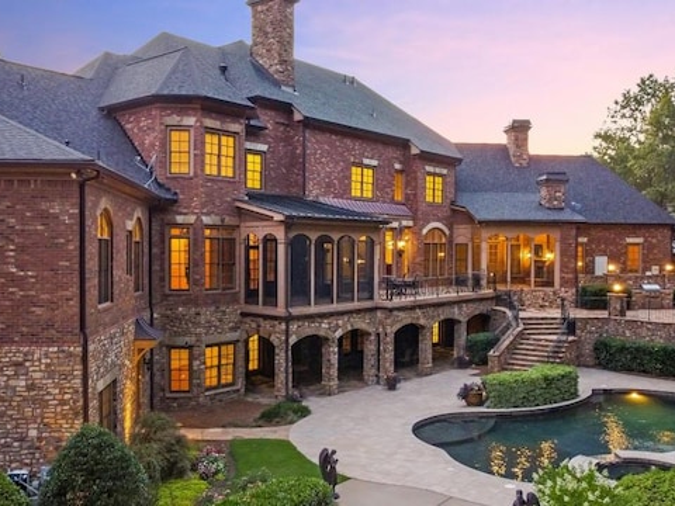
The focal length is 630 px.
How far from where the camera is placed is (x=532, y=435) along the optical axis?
17.3m

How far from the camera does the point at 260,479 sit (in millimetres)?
12133

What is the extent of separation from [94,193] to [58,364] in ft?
11.2

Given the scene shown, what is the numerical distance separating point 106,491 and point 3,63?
14.7 meters

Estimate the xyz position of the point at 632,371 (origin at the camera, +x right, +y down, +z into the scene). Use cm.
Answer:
(1178, 475, 2500)

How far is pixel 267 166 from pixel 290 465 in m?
12.0

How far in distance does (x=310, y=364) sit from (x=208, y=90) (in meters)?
11.2

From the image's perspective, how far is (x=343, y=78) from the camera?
30.8 m

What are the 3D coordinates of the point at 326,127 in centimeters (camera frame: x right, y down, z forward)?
(-41, -493, 2448)

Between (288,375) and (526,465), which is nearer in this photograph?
(526,465)

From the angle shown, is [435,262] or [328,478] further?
[435,262]

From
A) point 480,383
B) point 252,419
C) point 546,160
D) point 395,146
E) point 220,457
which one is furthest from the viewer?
point 546,160

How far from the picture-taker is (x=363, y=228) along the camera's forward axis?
22.2m

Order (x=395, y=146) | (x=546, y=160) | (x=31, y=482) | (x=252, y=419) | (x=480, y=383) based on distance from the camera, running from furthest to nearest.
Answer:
(x=546, y=160)
(x=395, y=146)
(x=480, y=383)
(x=252, y=419)
(x=31, y=482)

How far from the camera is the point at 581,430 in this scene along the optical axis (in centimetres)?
1764

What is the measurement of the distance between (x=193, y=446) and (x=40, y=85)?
11.9 metres

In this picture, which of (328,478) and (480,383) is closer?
(328,478)

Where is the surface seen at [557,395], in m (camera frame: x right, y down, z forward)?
(7.05, 4.57, 20.02)

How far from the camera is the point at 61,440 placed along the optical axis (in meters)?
11.7

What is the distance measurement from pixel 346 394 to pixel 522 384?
5748 millimetres

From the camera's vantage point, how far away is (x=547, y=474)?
796 cm

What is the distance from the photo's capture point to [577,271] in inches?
1257

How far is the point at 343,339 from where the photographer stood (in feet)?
85.8
